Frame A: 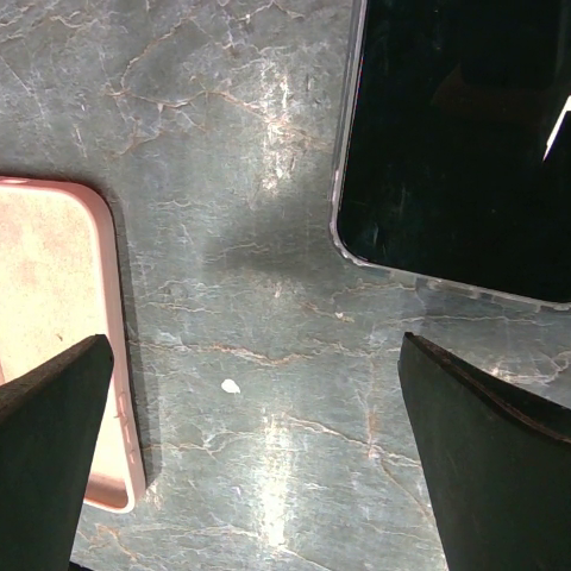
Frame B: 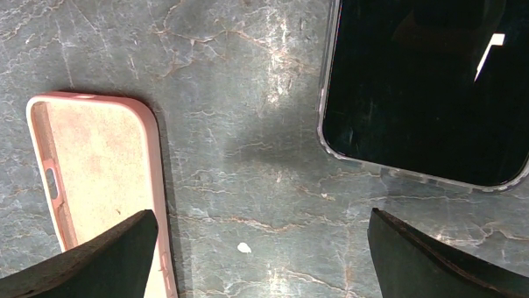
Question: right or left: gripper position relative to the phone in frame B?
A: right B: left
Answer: B

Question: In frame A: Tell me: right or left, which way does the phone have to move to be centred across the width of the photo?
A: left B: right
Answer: A

